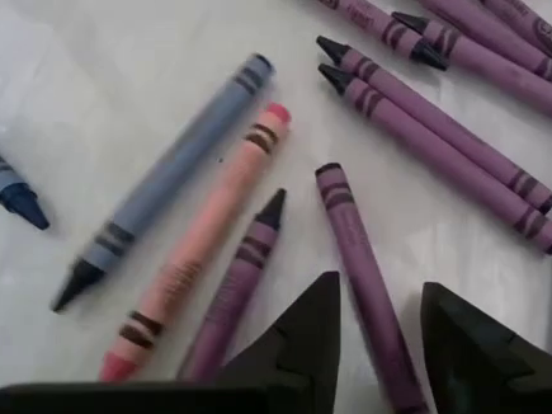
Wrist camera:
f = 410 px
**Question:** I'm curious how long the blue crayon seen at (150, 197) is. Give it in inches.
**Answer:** 3.7 in

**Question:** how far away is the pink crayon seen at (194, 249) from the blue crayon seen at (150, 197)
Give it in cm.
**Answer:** 2.0 cm

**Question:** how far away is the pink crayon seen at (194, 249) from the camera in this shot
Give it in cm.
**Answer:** 10.9 cm

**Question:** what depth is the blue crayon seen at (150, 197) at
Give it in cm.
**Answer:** 11.2 cm

